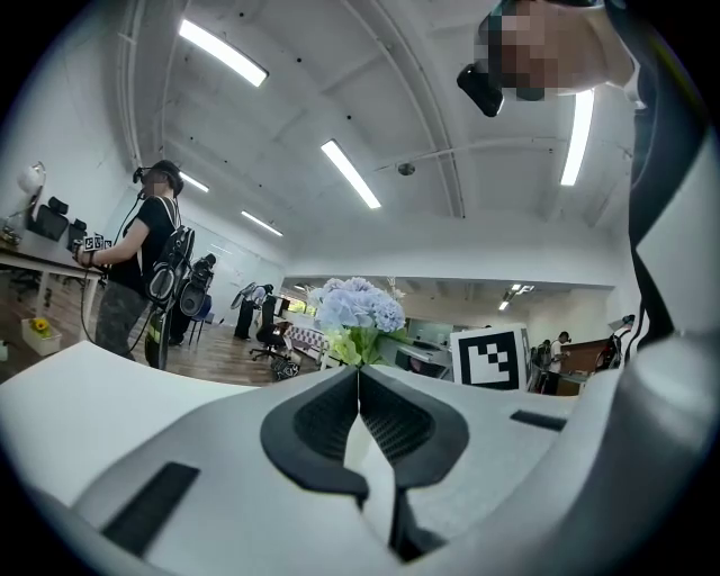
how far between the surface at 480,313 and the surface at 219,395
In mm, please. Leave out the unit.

6137

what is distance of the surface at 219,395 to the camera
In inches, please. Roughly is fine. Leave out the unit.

13

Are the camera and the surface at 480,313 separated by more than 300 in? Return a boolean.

False

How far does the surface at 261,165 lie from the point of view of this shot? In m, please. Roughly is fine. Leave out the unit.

2.97

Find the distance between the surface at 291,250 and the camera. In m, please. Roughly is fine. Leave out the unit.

5.79

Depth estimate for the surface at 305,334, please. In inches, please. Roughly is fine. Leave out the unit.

103

